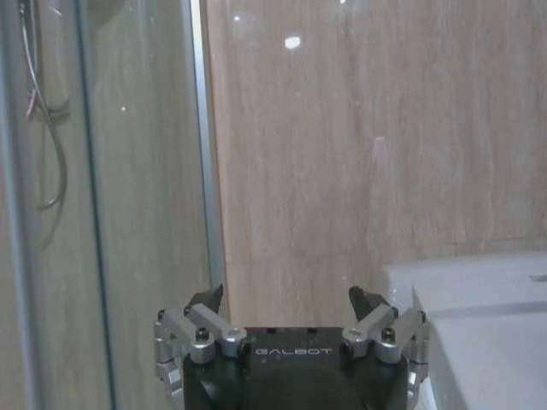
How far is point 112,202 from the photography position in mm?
747

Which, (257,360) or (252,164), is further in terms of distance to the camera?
(252,164)

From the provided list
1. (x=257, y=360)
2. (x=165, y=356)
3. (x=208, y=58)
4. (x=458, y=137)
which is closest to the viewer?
(x=257, y=360)

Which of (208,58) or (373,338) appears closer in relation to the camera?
(373,338)

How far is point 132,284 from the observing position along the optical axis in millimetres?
745

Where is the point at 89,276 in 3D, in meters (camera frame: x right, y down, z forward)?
(-0.520, 0.136, 0.760)

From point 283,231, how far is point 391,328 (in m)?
0.573

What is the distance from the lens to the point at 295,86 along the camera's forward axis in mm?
696

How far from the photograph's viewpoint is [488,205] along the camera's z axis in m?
0.638

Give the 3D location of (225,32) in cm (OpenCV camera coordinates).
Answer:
(-13.6, -35.5, 72.8)

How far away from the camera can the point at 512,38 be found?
2.000ft

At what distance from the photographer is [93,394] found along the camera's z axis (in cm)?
75.7

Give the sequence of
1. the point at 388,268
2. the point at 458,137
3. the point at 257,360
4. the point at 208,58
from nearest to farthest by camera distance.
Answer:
the point at 257,360 → the point at 388,268 → the point at 458,137 → the point at 208,58

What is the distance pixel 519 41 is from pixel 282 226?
24.50 inches

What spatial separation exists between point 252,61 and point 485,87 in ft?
1.817

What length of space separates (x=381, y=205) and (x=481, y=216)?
0.751 ft

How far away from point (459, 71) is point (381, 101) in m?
0.178

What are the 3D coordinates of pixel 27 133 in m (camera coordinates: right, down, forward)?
(-0.700, -0.164, 0.769)

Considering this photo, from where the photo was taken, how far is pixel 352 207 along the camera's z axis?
2.232 feet

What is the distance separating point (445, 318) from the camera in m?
0.402

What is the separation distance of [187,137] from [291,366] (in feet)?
2.151

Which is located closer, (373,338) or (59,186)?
(373,338)

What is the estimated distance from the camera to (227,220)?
0.729 m
